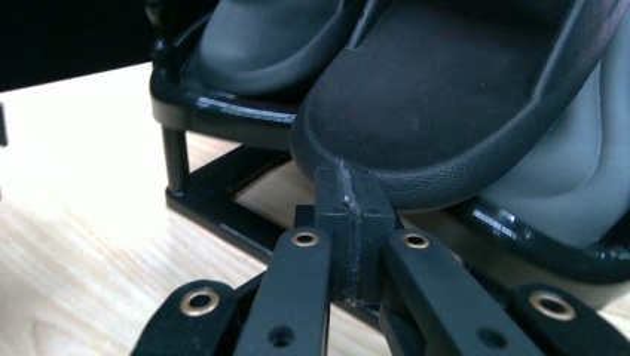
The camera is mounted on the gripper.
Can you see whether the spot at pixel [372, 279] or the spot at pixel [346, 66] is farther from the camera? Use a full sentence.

Between the spot at pixel [346, 66] and the spot at pixel [372, 279], the one that lies farther from the camera is the spot at pixel [346, 66].

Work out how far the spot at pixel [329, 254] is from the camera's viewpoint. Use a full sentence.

From the lens, the spot at pixel [329, 254] is about 6.8cm away.

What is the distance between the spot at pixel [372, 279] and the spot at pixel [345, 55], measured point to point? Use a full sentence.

The spot at pixel [372, 279] and the spot at pixel [345, 55] sit about 12.6cm from each other.

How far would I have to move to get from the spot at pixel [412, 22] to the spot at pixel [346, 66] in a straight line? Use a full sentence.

Measured point to point, the spot at pixel [412, 22] and the spot at pixel [346, 66] are 4.2cm apart.

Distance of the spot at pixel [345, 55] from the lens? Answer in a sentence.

The distance from the camera to the spot at pixel [345, 55] comes out to 17.0cm.

